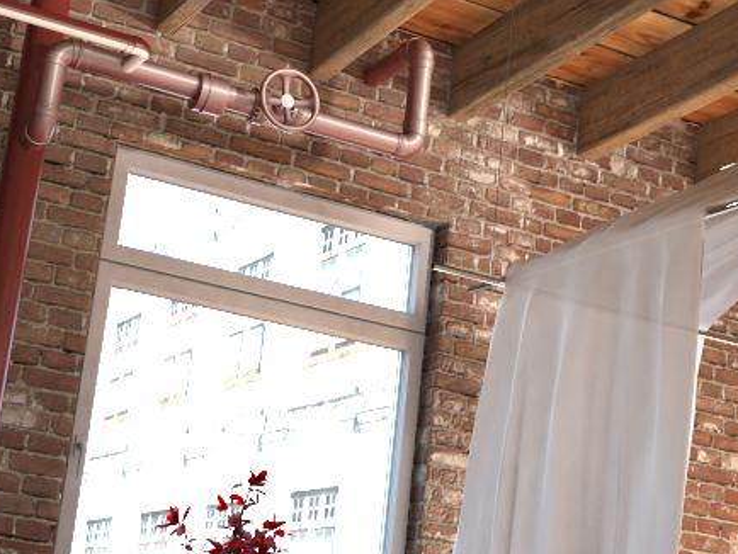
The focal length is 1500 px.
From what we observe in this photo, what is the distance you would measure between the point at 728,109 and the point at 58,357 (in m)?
2.89

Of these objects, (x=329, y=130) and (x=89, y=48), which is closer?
(x=89, y=48)

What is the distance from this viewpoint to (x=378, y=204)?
5377 mm

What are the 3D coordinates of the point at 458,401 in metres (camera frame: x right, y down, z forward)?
(0.32, 0.44, 5.37)

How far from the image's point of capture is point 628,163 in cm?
597

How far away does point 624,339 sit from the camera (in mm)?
3445

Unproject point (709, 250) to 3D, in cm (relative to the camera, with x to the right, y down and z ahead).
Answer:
(87, -7, 392)

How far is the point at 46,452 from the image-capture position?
181 inches

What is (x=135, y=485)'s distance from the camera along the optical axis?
4.82m

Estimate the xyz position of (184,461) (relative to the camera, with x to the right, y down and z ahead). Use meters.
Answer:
(-0.60, 0.61, 4.92)

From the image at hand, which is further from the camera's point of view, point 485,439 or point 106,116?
point 106,116

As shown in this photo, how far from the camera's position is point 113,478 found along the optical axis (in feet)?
15.7

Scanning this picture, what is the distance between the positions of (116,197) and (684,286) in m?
2.26

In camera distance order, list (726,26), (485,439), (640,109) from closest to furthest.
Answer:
(485,439)
(726,26)
(640,109)

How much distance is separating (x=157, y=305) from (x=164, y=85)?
78 centimetres

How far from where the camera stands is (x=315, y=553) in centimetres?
509

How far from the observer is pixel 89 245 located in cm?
479

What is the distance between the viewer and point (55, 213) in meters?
4.76

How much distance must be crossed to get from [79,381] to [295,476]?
0.86 m

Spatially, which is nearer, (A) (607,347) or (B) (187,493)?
(A) (607,347)

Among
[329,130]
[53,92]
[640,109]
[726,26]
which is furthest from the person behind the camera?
[640,109]

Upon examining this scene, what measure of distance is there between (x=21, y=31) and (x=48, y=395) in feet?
3.91

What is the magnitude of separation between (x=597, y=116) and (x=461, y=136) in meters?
0.57
